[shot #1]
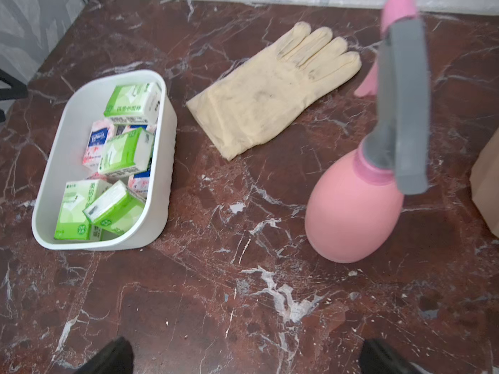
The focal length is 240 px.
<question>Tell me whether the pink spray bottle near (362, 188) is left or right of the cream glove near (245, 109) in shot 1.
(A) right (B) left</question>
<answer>A</answer>
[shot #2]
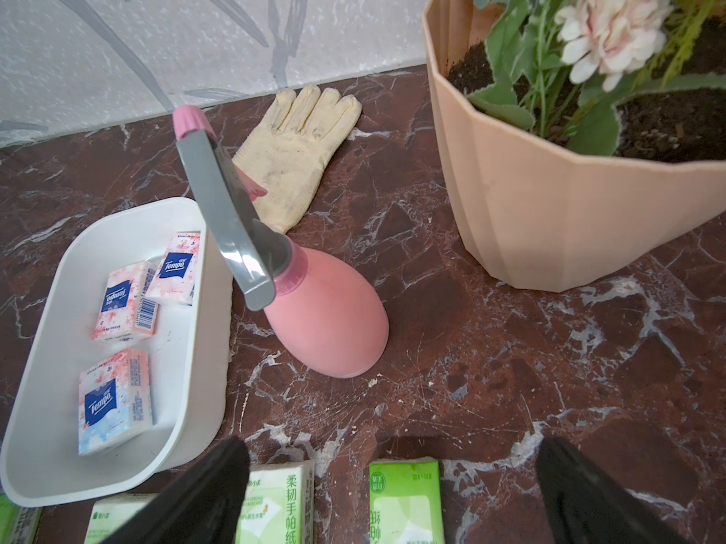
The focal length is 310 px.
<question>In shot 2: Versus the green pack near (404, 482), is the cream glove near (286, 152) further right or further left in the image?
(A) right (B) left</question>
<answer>B</answer>
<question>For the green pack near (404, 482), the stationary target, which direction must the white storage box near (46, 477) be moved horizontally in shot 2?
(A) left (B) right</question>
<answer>B</answer>
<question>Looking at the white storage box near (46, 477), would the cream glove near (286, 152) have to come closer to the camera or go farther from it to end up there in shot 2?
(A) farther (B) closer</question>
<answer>B</answer>
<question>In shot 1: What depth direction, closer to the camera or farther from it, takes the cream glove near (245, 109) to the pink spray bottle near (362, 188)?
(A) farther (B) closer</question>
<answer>B</answer>
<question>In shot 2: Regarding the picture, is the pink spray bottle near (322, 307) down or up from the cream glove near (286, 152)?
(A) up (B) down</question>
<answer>B</answer>
